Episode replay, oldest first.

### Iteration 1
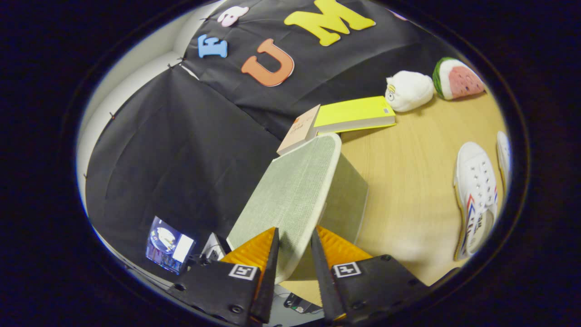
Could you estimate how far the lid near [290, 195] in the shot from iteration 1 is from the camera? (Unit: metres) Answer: 0.186
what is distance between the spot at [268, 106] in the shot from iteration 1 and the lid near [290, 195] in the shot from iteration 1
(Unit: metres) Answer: 0.901

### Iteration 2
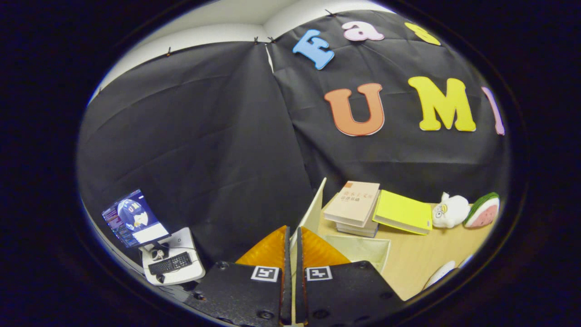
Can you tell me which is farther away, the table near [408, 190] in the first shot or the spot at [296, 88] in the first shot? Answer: spot at [296, 88] in the first shot
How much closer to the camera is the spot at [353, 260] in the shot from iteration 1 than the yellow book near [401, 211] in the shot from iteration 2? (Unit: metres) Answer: 0.341
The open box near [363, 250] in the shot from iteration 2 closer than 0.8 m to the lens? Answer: yes
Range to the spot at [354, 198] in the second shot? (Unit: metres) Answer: 0.552
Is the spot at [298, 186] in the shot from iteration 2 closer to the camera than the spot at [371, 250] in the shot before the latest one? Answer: no
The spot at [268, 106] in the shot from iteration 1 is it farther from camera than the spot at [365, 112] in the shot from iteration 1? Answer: yes
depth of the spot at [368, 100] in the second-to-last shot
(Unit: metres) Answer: 0.440
